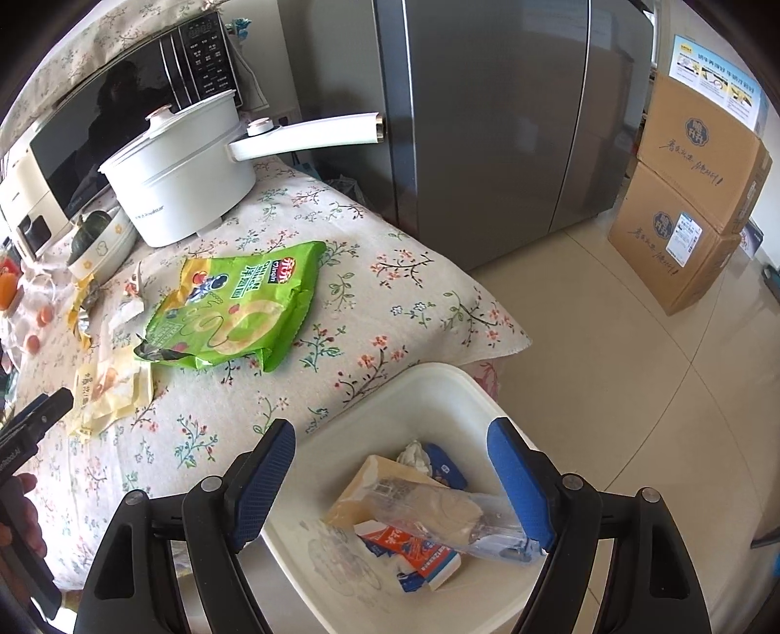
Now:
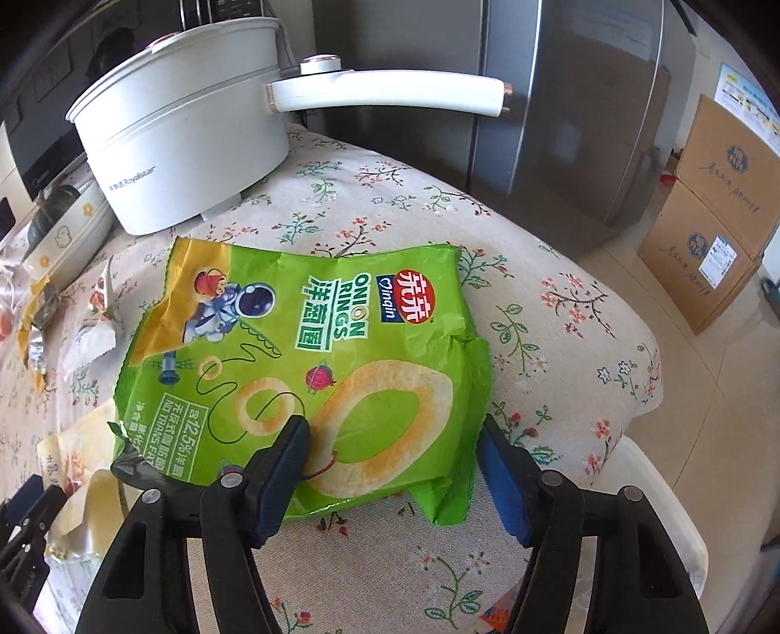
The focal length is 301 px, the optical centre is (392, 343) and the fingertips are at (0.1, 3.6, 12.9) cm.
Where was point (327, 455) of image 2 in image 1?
[225, 337]
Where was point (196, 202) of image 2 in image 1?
[191, 225]
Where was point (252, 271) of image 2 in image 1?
[220, 268]
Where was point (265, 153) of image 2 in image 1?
[233, 189]
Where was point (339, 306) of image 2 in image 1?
[253, 277]
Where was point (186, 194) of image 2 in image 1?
[184, 221]
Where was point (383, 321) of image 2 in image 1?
[268, 282]
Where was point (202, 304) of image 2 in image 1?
[195, 288]
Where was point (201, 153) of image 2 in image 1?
[191, 195]
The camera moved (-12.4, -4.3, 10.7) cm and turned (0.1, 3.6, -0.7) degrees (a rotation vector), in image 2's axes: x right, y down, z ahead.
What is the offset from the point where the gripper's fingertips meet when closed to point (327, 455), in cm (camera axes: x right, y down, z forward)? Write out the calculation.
In image 1: (225, 337)
Lens distortion: too large to triangulate
Depth by eye ~ 10.1 cm
Right of the camera ~ -2.3 cm
Down from the camera ~ 4.0 cm
Offset = (right, down, depth) - fingertips = (-2.3, 4.0, 10.1) - (0.1, 3.6, 12.9) = (-2.4, 0.4, -2.8) cm
If I closed now, would that point be between the fingertips? maybe
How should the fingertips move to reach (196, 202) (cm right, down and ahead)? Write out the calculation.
In image 1: (191, 225)
Lens distortion: too large to triangulate
Depth by eye ~ 20.1 cm
Right of the camera ~ -17.1 cm
Down from the camera ~ -12.3 cm
Offset = (right, down, depth) - fingertips = (-17.1, -12.3, 20.1) - (0.1, 3.6, 12.9) = (-17.2, -15.9, 7.2) cm
If I closed now, would that point be between the fingertips? no
